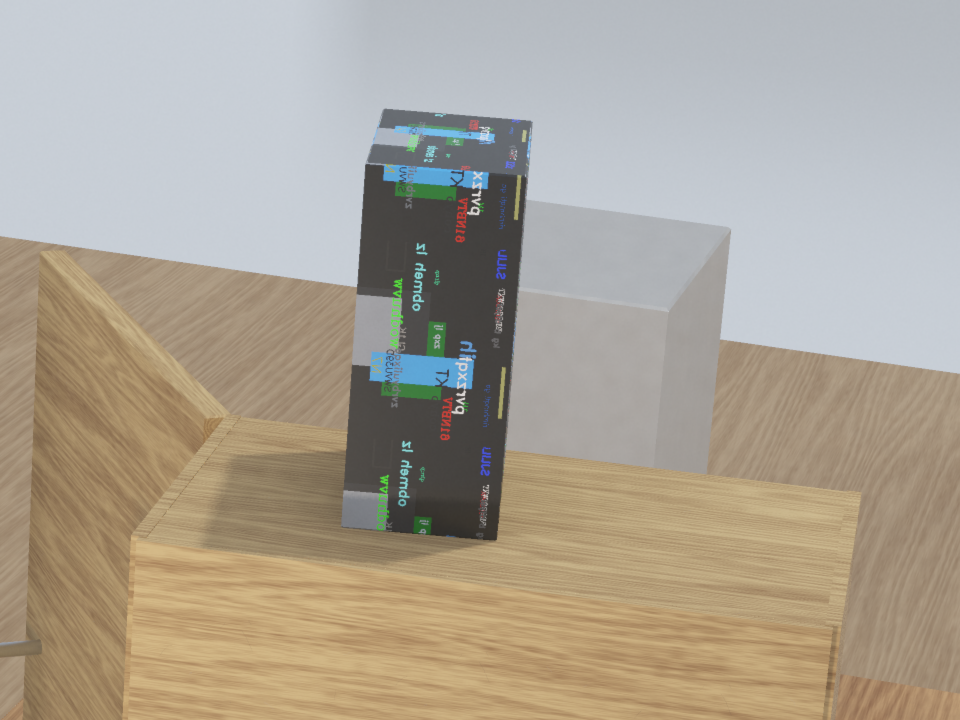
**Give the 3D distance separating the box at 435,323 and the spot at pixel 481,689. Give it in m.**
0.15

**What's the z-distance of the spot at pixel 530,231 from the camera? Give it in m.**
4.43

**Can you measure the spot at pixel 297,599 to the spot at pixel 87,712? Give it in m.**
0.39

**farther from camera: the spot at pixel 215,670 or the spot at pixel 87,712?**
spot at pixel 87,712

**Note to self: check how much farther the spot at pixel 88,461 is from the camera than the spot at pixel 738,672. Give it in m.**
0.36

**The spot at pixel 530,231 is how far from the spot at pixel 738,672? Give it in m.**
3.18

